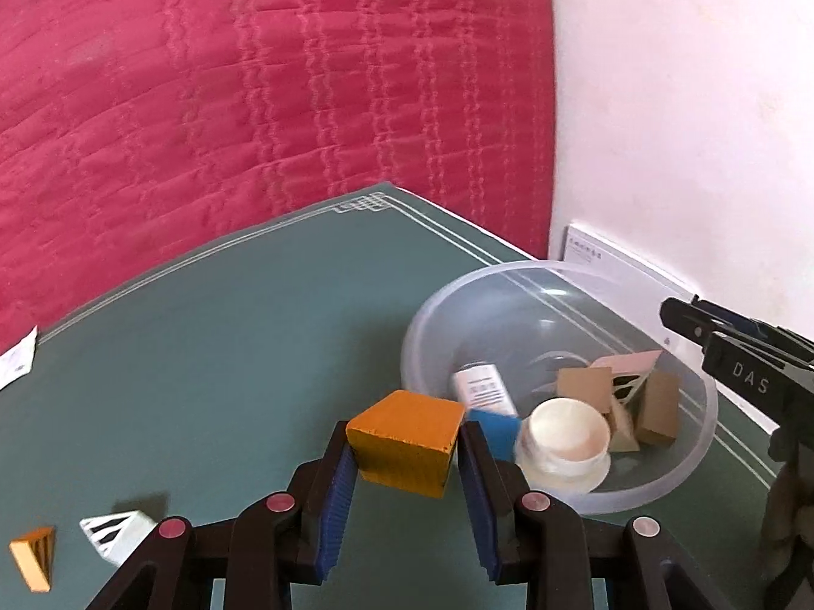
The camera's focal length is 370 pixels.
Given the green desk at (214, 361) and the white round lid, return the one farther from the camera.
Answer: green desk
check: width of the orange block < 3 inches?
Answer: Yes.
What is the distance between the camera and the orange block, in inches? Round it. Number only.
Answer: 4
